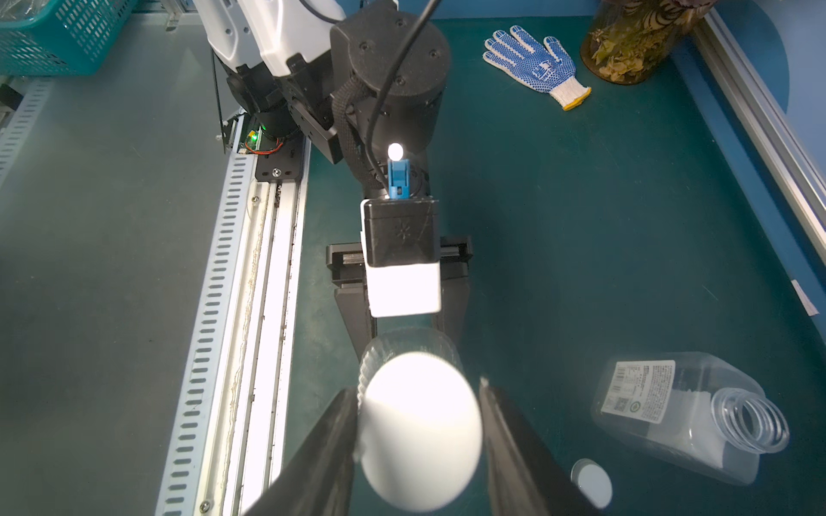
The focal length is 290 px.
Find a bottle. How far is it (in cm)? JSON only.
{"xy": [681, 405], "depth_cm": 25.2}
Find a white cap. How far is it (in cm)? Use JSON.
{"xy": [420, 418], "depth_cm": 8.6}
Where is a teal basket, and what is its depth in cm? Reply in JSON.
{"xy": [78, 33], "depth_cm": 50.5}
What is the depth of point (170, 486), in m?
0.322
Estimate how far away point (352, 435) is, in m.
0.084
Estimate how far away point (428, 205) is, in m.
0.134
